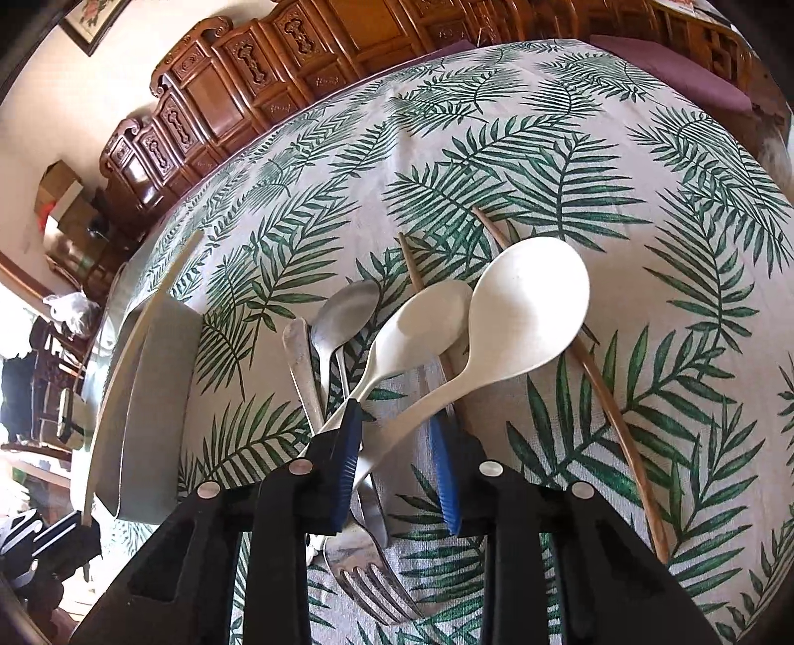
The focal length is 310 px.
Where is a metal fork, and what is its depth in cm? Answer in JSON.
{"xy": [376, 579], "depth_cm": 10.4}
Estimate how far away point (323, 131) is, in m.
0.343
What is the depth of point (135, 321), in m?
0.249
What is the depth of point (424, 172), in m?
0.208
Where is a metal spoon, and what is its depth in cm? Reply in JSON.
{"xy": [347, 308], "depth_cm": 17.4}
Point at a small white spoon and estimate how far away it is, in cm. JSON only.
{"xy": [427, 317], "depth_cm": 13.4}
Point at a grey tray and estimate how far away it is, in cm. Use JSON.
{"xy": [149, 397], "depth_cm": 17.8}
